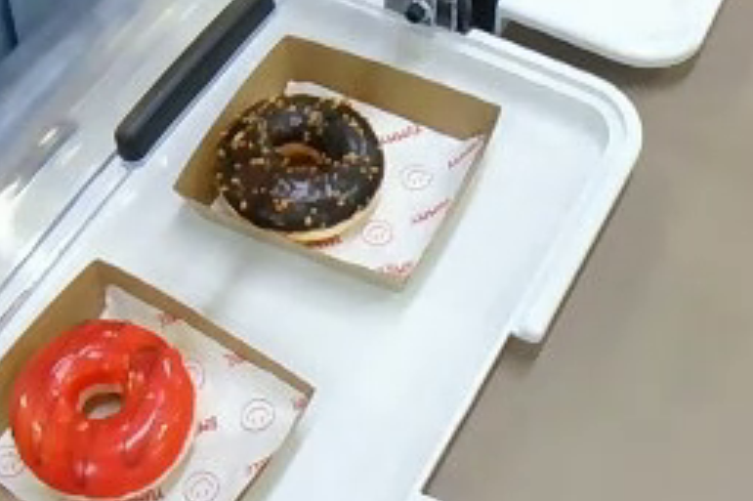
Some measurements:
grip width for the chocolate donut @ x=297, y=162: 88 millimetres
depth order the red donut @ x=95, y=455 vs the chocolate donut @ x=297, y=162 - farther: The chocolate donut
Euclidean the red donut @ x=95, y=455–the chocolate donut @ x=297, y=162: 197 millimetres
